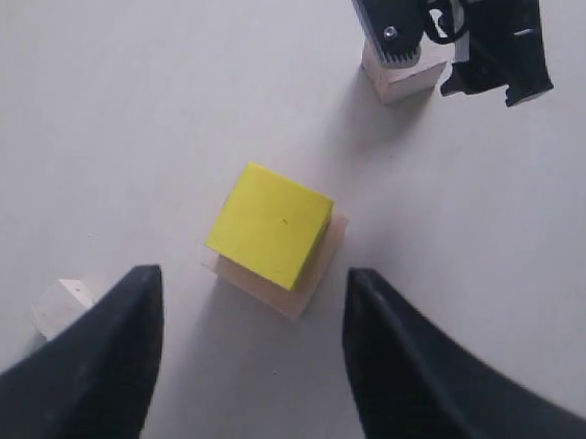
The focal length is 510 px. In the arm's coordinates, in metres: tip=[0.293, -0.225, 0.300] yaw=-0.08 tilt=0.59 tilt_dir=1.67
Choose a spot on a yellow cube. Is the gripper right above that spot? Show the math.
Yellow cube: at (269, 224)
Spot straight below the gripper: (294, 290)
Error right in the image ≈ -0.015 m
Error up in the image ≈ 0.039 m
Image right, in the arm's axes = (cos(yaw), sin(yaw)) = (cos(-0.08), sin(-0.08)) = (0.997, -0.080)
Image up, in the arm's axes = (-sin(yaw), cos(yaw)) = (0.080, 0.997)
Move = error right × image right + error up × image up = -0.015 × (0.997, -0.080) + 0.039 × (0.080, 0.997) = (-0.012, 0.040) m
Target = tip + move = (0.293, -0.225) + (-0.012, 0.040) = (0.281, -0.185) m
Length of the move = √((-0.012)² + 0.040²) = 0.042 m
Lined up (within 0.02 m)? 0.042 ≥ 0.02, so no
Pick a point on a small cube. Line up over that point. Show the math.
Small cube: at (61, 306)
Spot straight below the gripper: (294, 290)
Error right in the image ≈ -0.191 m
Error up in the image ≈ -0.013 m
Image right, in the arm's axes = (cos(yaw), sin(yaw)) = (cos(-0.08), sin(-0.08)) = (0.997, -0.080)
Image up, in the arm's axes = (-sin(yaw), cos(yaw)) = (0.080, 0.997)
Move = error right × image right + error up × image up = -0.191 × (0.997, -0.080) + (-0.013) × (0.080, 0.997) = (-0.191, 0.002) m
Target = tip + move = (0.293, -0.225) + (-0.191, 0.002) = (0.102, -0.223) m
Length of the move = √((-0.191)² + 0.002²) = 0.191 m
Lined up to begin with (within 0.02 m)? 0.191 ≥ 0.02, so no
